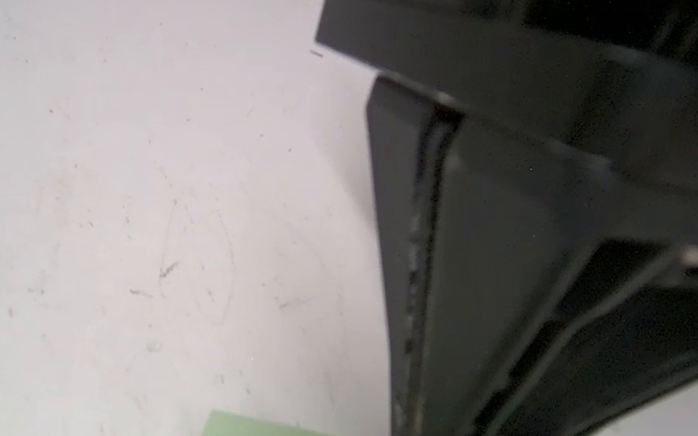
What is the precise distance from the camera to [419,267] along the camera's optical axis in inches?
3.76

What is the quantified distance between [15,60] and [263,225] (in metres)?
0.102

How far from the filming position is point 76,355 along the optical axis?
106mm

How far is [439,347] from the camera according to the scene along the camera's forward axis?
88 millimetres

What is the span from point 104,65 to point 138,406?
4.67 inches

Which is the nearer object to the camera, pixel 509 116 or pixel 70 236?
pixel 509 116

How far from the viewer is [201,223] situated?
5.56 inches

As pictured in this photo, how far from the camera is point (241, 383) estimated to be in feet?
0.374

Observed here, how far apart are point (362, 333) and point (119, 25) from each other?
0.140m

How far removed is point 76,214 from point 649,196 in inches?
4.85

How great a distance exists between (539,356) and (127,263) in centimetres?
9.5

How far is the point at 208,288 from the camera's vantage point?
128 mm

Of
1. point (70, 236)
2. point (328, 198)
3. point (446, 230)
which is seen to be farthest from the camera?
point (328, 198)

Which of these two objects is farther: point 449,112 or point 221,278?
point 221,278

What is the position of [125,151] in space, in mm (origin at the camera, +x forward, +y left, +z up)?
(151, 67, 19)

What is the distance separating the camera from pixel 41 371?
0.101m

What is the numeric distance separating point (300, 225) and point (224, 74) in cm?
6.8

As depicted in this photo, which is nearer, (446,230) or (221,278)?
(446,230)

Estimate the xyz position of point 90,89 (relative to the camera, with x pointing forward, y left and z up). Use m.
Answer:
(0.165, 0.084, 0.040)

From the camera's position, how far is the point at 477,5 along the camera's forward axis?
0.076m

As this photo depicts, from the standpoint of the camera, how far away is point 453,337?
8.5cm

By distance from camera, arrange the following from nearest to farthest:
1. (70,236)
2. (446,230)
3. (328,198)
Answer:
(446,230)
(70,236)
(328,198)

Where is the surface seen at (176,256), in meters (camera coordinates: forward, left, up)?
(0.132, 0.045, -0.009)
